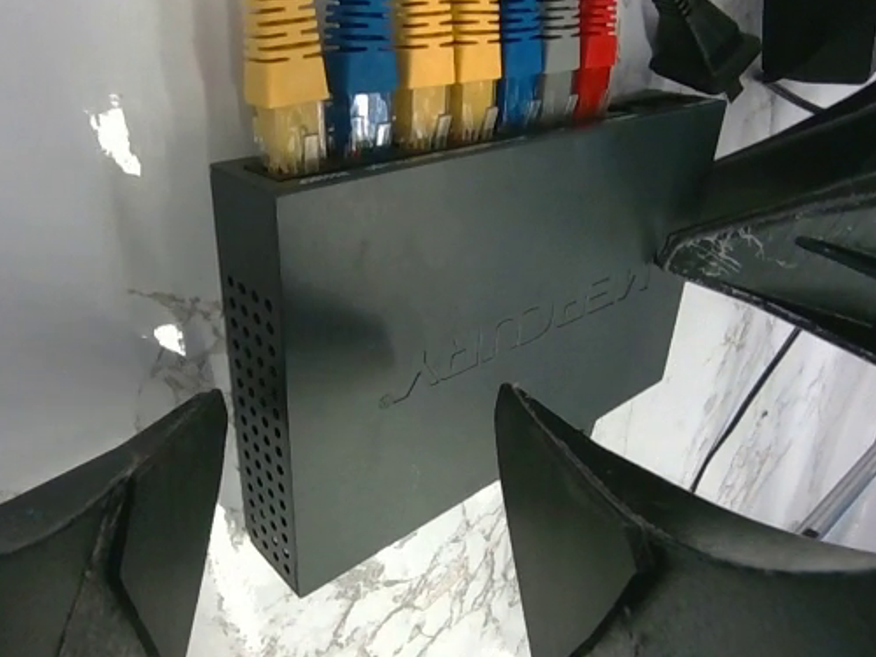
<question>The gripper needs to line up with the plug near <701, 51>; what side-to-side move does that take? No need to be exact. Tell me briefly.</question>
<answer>Around 10 centimetres to the right.</answer>
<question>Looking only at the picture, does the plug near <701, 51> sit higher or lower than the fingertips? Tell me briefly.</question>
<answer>The plug near <701, 51> is higher in the picture.</answer>
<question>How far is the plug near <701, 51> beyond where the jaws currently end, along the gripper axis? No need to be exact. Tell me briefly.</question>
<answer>Approx. 10 centimetres.</answer>
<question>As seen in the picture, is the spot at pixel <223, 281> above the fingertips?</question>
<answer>Yes.</answer>
